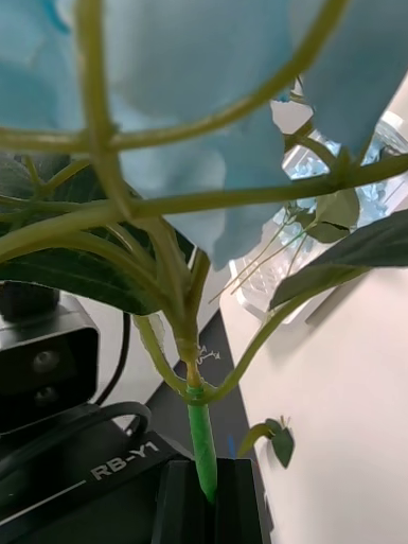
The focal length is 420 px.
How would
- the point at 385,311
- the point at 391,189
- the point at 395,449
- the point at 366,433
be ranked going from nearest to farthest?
the point at 395,449 → the point at 366,433 → the point at 385,311 → the point at 391,189

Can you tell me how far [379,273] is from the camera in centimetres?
62.6

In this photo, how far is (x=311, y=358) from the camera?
0.67m

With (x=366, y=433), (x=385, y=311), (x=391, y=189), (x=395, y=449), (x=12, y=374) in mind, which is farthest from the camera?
(x=391, y=189)

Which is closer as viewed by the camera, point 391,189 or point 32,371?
point 32,371

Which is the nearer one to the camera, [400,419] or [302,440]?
[400,419]

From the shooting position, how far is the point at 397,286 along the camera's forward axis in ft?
1.91

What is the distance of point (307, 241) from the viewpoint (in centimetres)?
82.0

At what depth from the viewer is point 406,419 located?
0.48 m

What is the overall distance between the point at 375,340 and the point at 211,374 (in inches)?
83.90

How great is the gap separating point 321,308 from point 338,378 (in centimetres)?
14.1

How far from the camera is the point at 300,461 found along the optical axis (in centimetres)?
58.8

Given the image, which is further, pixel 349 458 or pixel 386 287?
pixel 386 287

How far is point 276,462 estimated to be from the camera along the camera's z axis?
0.63 m

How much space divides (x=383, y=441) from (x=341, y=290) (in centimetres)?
25.9

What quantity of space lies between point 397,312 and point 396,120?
26.2cm

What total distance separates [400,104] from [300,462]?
667 millimetres

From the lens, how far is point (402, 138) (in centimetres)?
57.5

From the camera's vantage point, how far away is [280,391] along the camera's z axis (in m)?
0.70

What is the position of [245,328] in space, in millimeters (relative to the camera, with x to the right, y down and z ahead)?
(89, 121, 906)

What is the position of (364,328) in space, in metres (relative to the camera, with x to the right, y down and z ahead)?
(0.231, 0.081, 0.602)

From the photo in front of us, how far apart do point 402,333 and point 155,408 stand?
9.352 feet

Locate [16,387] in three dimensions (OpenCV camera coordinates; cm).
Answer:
(-7.4, 4.5, 16.4)
